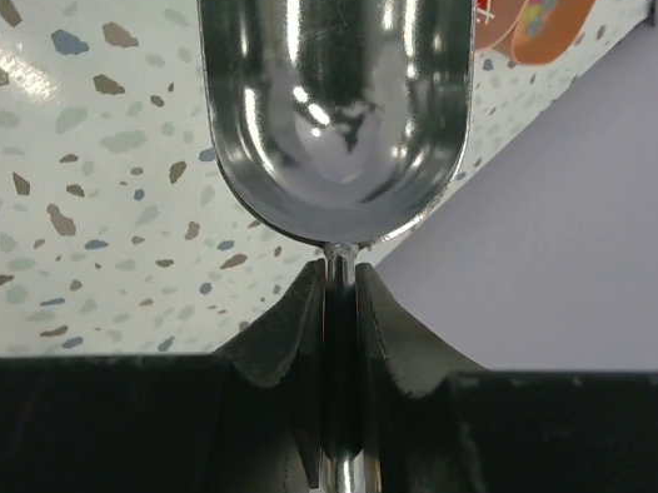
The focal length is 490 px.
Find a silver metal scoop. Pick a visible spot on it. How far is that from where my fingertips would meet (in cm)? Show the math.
Where the fingertips would meet: pixel (340, 268), depth ~ 14.9 cm
Silver metal scoop: pixel (337, 4), depth ~ 10.4 cm
Ahead = object depth - fingertip depth = 10.4 - 14.9 = -4.5 cm
Right of the fingertips ~ 0.0 cm
Down from the fingertips ~ -6.1 cm
Straight-line distance = sqrt(ahead**2 + right**2 + down**2) = sqrt((-4.5)**2 + 0.0**2 + (-6.1)**2) = 7.6 cm
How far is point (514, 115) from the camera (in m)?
0.57
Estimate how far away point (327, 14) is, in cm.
10.5
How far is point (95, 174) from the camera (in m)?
0.32
